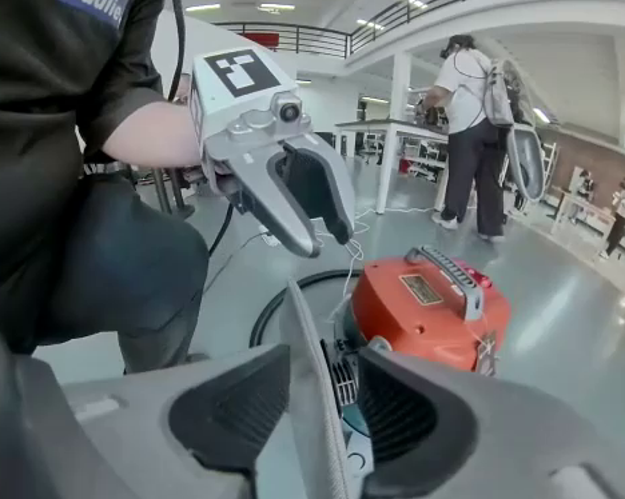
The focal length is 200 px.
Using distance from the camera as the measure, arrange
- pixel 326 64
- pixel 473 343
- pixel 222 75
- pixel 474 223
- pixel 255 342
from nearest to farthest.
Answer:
pixel 222 75 → pixel 473 343 → pixel 255 342 → pixel 474 223 → pixel 326 64

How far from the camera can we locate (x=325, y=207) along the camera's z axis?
0.592 feet

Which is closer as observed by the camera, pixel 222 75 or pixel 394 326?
pixel 222 75

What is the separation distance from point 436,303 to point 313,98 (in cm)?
628.6

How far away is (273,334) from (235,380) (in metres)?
0.556

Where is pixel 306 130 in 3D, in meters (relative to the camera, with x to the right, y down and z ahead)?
(-0.007, -0.118, 0.181)

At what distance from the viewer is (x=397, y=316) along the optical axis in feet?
0.619

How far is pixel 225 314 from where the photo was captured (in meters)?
0.640

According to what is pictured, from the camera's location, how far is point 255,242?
3.407ft

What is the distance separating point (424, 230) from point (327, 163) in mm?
1266

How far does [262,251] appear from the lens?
96.4cm

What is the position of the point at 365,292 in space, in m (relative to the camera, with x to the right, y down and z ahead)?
(0.063, 0.052, 0.234)

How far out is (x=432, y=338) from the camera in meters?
0.167

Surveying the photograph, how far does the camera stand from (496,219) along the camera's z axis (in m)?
1.065

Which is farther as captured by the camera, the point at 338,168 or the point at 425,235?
the point at 425,235

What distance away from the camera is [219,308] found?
658 mm

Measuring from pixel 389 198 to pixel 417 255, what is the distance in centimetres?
170.1

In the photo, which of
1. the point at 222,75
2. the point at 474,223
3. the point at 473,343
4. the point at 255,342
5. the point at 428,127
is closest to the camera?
the point at 222,75

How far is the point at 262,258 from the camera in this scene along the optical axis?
916 mm

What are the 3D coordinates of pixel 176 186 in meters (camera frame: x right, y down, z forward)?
(-1.105, -0.506, 1.432)

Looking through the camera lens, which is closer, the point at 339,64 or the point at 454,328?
the point at 454,328

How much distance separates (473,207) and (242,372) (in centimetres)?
245.2
